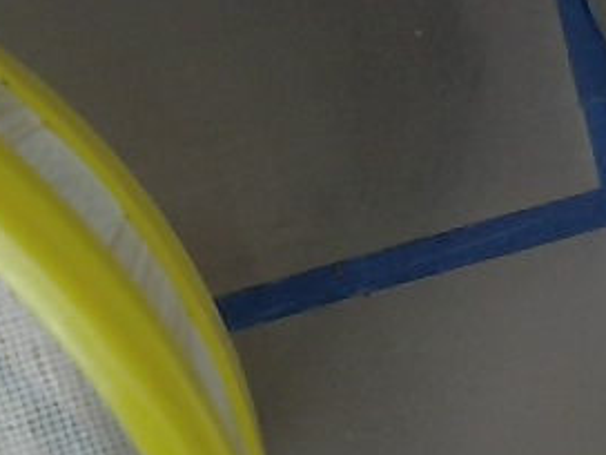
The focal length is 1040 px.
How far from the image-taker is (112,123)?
253 mm

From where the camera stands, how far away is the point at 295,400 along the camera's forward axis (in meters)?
0.27

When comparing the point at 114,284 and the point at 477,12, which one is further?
the point at 477,12

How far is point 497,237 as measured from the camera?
0.870 feet

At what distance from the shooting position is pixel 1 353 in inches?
5.67

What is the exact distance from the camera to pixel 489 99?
26.1 centimetres

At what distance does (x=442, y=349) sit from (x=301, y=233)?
0.154 feet

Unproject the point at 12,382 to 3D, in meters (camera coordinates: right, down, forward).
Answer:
(-0.042, 0.022, 0.146)

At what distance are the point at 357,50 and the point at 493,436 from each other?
4.10 inches

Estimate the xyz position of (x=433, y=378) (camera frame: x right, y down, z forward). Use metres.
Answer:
(0.033, 0.039, 0.268)

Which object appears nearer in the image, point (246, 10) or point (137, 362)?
point (137, 362)

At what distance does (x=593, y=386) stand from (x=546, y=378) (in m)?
0.01

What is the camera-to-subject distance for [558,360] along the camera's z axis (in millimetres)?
270

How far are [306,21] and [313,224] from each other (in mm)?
49

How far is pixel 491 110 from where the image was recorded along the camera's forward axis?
26.1cm

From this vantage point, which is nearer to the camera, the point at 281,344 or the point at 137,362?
the point at 137,362

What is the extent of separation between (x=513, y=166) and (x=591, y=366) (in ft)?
0.18

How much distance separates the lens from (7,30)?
24.8cm

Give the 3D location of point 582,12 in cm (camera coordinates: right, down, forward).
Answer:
(6.6, -5.1, 26.0)

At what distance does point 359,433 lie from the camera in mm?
268
